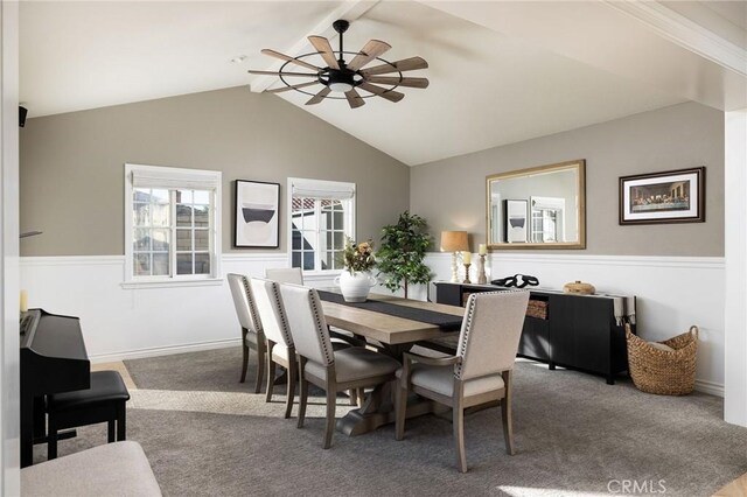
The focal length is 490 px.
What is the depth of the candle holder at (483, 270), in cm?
577.7
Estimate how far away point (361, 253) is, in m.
3.848
